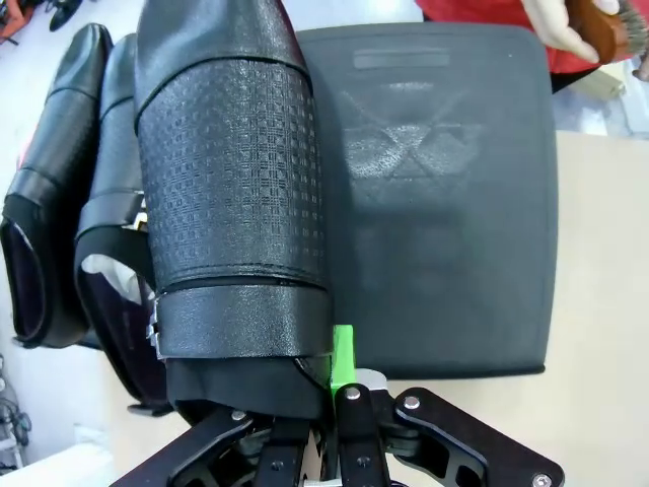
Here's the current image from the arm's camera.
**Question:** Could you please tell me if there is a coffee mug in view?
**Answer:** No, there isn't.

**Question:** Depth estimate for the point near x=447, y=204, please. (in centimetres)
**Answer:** 23.5

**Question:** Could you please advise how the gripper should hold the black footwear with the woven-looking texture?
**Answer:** Please grip it gently but securely by the edge of its opening, so the material isn't scratched or creased.

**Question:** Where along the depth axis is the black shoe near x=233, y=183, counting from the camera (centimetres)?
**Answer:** 10.6

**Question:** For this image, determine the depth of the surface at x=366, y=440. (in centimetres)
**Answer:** 8.5

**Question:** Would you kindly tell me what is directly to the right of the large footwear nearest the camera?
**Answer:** A flat, dark panel with rounded corners.

